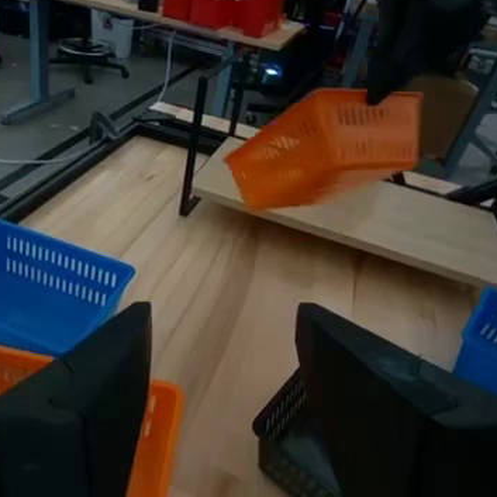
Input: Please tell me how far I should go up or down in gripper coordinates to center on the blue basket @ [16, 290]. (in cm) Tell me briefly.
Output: Go 13.3 cm down.
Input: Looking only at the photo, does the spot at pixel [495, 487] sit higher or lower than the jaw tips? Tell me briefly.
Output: In the photo, the spot at pixel [495, 487] appears lower than the jaw tips.
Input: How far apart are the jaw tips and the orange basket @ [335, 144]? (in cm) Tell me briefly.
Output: approx 27.0 cm
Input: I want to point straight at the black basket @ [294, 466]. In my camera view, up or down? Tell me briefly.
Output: Should be down.
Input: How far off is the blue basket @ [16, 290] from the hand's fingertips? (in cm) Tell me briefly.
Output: I'd put it at 37.4 cm.
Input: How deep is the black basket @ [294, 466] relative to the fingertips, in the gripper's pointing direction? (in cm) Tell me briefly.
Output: Approximately 12.9 cm.
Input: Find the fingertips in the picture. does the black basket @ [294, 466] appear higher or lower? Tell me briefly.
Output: In the picture, the black basket @ [294, 466] appears lower than the fingertips.
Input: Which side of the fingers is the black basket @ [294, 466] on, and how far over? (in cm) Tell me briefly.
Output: 5.6 cm right, roughly.
